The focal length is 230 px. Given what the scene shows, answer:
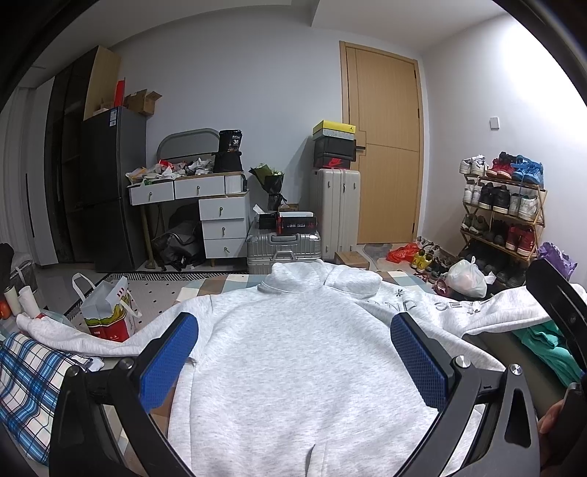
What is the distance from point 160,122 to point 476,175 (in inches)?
96.78

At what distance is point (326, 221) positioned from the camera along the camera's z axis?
1501 mm

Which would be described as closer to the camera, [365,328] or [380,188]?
[365,328]

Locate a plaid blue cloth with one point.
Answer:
[26,382]

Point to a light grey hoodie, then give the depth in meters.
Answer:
(297, 352), 0.371 meters

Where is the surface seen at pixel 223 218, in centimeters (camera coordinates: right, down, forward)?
(-47.8, -21.4, 146.4)

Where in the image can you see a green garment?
(550, 349)

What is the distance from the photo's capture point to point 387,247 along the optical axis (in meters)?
2.015

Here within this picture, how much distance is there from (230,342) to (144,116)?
200.4cm

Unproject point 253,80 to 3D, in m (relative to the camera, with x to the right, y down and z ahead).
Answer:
(-0.339, -1.407, 1.454)

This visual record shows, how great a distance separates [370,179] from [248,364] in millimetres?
1944

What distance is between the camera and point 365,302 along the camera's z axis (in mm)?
481

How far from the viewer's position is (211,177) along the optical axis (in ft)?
4.495

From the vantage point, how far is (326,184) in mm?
1421

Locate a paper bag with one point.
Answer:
[110, 312]

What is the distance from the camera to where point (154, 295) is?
1224mm

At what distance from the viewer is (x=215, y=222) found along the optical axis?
1466mm

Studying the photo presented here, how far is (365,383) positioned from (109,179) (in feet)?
5.993

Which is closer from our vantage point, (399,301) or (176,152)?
(399,301)

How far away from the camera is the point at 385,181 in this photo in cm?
193.4
